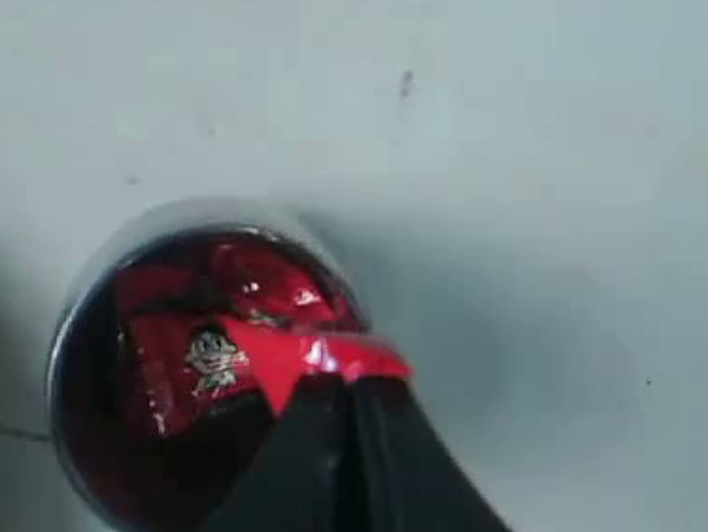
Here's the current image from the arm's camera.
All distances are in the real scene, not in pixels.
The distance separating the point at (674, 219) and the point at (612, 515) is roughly 9 centimetres.
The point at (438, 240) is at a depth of 27 centimetres.
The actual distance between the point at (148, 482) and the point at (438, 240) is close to 11 centimetres.
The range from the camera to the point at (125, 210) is 26 centimetres.
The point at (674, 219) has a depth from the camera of 28 centimetres.
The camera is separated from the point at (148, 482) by 21 centimetres.
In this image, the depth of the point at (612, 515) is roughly 29 centimetres.
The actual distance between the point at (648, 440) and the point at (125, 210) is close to 17 centimetres.
